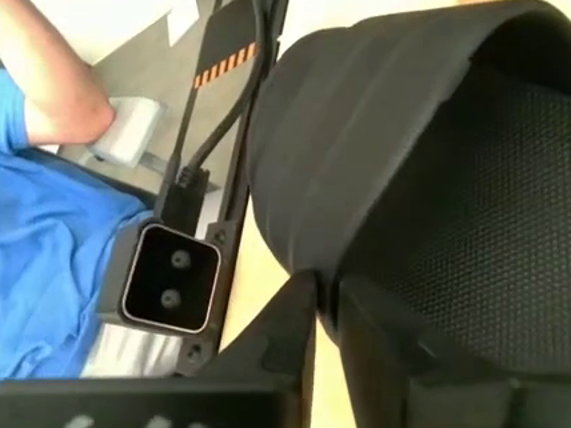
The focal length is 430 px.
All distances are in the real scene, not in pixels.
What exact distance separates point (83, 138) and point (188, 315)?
0.510 m

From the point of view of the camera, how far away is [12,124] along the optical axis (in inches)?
23.63

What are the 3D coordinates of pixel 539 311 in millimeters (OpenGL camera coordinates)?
(69, -26, -116)

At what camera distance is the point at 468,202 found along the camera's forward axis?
0.448ft

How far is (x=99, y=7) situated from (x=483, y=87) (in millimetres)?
3142

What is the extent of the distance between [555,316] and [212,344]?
14.6 centimetres

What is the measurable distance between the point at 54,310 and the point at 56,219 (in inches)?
5.66

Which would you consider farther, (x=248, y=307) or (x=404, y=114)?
(x=248, y=307)

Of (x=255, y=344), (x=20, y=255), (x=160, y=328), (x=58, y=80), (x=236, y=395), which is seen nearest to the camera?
(x=236, y=395)

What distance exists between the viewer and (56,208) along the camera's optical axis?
2.157 feet

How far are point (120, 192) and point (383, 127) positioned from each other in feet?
2.202

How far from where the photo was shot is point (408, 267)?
13.7 cm

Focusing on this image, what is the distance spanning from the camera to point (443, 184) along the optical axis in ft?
0.464

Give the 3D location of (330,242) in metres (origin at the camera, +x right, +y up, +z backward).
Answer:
(0.012, -0.007, -0.112)

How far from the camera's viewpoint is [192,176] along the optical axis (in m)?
0.224

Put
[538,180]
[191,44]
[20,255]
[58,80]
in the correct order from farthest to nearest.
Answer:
1. [191,44]
2. [20,255]
3. [58,80]
4. [538,180]

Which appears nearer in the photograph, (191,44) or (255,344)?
(255,344)

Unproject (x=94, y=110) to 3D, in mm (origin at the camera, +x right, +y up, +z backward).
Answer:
(-258, 140, -583)

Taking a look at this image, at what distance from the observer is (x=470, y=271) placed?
0.423 feet

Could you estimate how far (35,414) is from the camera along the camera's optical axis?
0.036 m

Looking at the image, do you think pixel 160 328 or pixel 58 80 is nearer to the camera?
pixel 160 328

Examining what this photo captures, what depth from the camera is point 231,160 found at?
0.252 meters

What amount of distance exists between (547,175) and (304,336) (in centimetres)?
9.9
